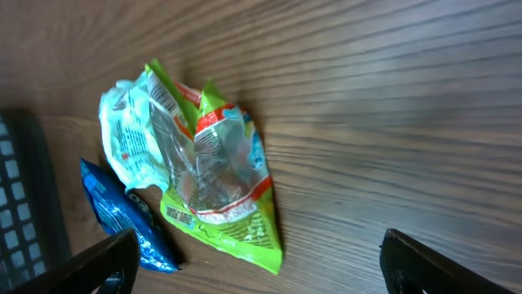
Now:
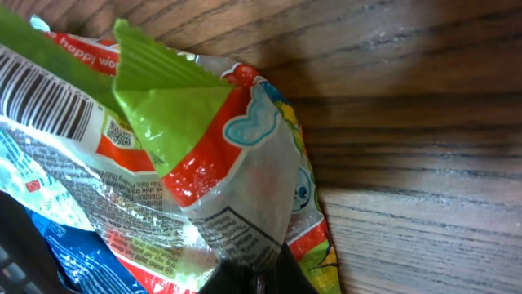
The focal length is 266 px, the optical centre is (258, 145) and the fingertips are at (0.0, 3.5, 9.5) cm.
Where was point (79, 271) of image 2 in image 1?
[107, 215]
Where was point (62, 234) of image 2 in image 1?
[103, 191]
